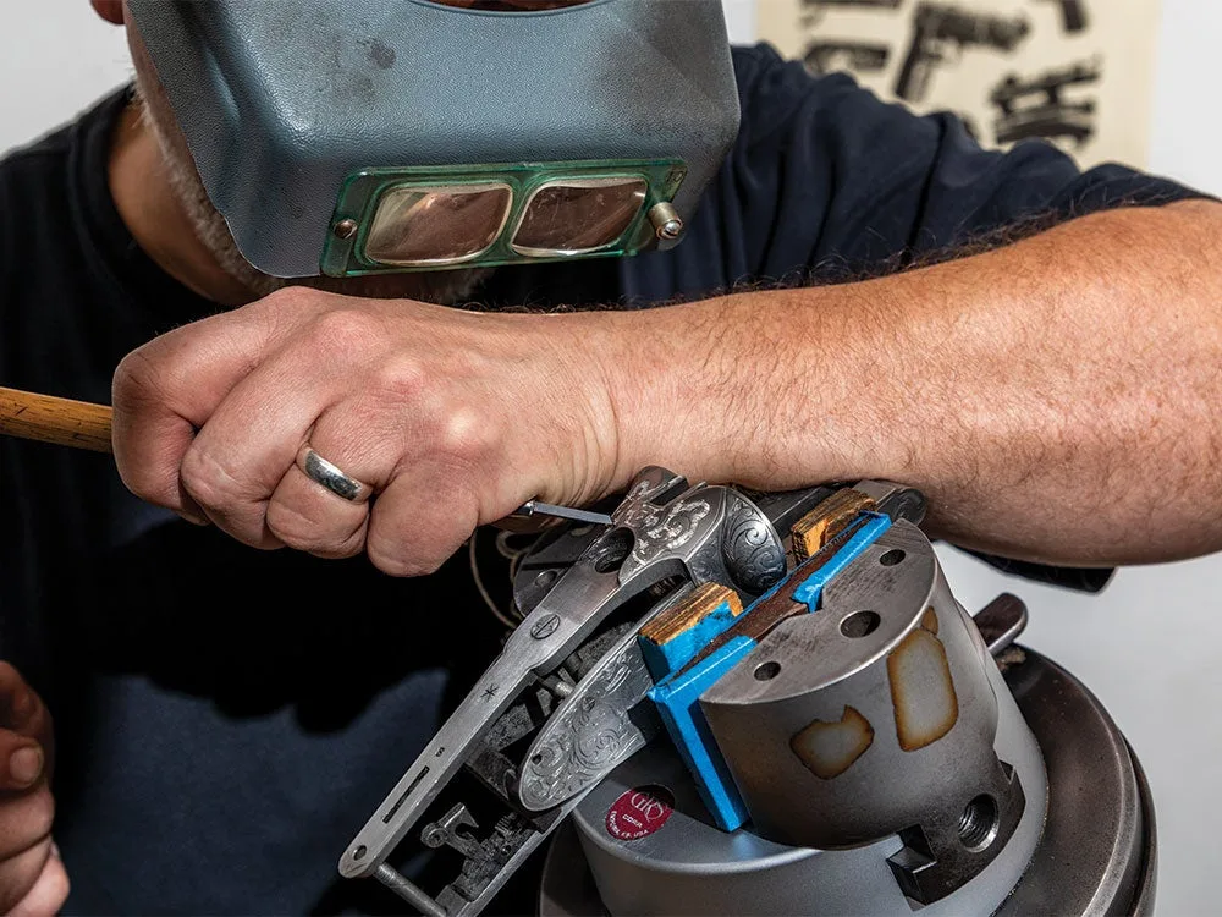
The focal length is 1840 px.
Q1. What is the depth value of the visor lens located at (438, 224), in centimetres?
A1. 49.4 centimeters

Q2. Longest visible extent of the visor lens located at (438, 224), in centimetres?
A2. 4.0 centimeters

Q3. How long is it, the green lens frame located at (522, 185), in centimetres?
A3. 9.5 centimeters

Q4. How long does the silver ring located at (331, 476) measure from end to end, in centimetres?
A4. 2.0 centimeters

